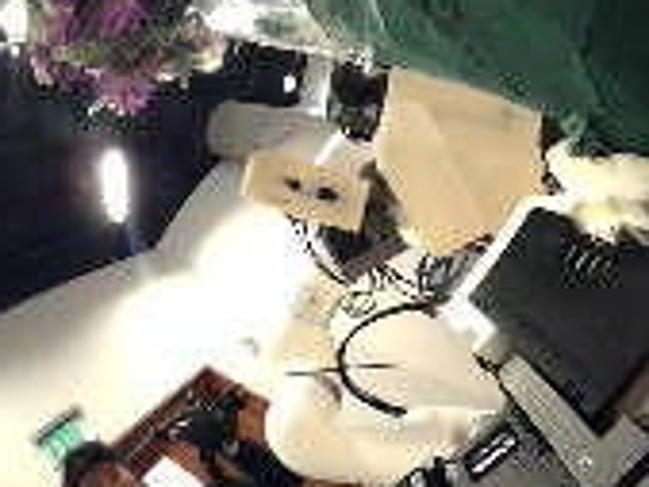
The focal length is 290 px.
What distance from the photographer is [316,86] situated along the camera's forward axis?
3.643 meters

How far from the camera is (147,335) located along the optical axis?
1793mm

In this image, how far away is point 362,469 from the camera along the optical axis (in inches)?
12.65

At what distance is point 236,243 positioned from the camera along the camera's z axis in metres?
2.450

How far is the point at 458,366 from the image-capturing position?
1.887 meters

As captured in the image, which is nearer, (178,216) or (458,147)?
(458,147)

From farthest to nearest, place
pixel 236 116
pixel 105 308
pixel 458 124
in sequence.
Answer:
pixel 236 116 > pixel 105 308 > pixel 458 124

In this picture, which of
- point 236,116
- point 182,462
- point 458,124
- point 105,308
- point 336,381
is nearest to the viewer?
point 458,124

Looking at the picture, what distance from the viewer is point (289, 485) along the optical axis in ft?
1.623

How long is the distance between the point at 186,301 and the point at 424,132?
7.746 ft

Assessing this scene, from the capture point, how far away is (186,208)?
2.768m

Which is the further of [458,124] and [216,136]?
[216,136]

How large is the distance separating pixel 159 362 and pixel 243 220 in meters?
1.368

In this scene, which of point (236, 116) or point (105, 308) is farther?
point (236, 116)

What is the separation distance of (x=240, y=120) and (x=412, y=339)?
2.432 m

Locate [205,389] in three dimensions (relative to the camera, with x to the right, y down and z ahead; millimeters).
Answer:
(-754, 887, 1598)

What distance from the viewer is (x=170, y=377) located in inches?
61.89

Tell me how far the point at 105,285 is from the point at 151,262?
0.487 meters

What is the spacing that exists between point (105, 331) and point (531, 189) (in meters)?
2.381

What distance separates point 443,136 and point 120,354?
2167mm

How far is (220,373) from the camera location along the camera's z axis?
1.669 m

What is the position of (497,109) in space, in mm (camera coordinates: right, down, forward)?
(95, -78, 142)

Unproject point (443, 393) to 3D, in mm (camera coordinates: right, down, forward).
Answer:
(837, 1038, 1776)
